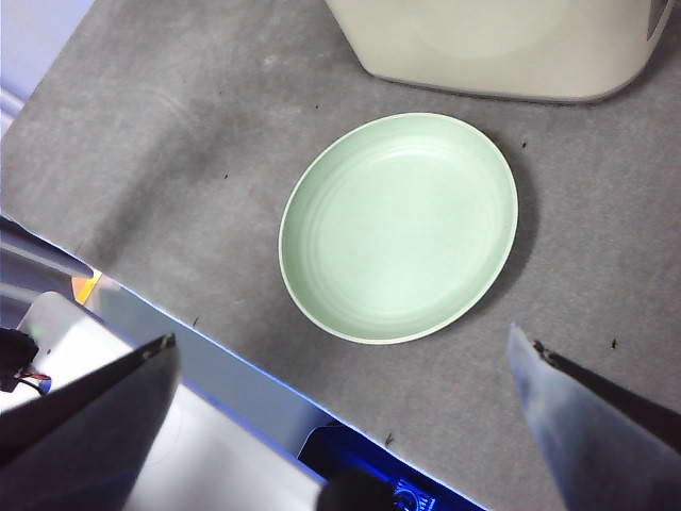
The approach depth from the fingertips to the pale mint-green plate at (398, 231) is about 0.262 meters.
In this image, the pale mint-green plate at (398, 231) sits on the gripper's right.
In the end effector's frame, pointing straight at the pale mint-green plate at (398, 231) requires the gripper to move down.
